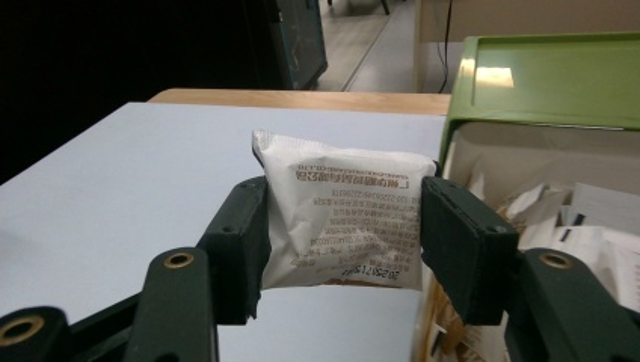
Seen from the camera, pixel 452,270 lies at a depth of 79 mm.
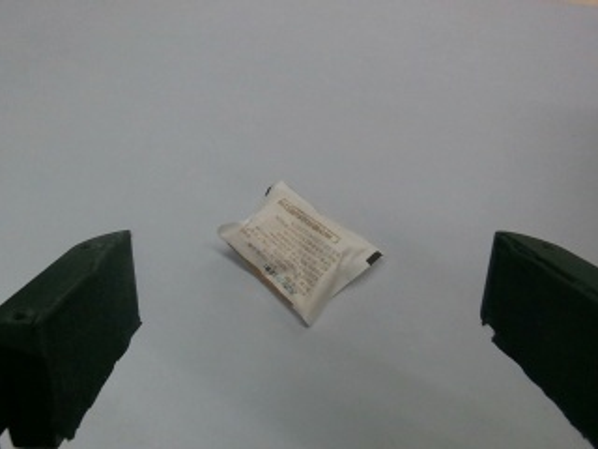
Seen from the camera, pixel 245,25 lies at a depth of 314 mm.
